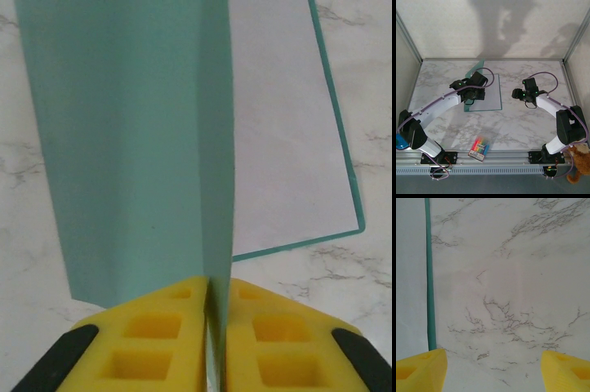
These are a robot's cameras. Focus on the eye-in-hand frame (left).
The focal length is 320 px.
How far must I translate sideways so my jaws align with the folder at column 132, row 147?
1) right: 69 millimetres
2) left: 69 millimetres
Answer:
2) left: 69 millimetres
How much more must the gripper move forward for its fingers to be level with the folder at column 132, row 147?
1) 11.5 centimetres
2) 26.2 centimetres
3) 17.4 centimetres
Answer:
3) 17.4 centimetres
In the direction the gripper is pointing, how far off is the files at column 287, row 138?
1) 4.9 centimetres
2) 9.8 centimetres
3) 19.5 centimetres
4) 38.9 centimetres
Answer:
3) 19.5 centimetres
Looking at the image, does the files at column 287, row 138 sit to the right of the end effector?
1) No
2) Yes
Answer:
2) Yes
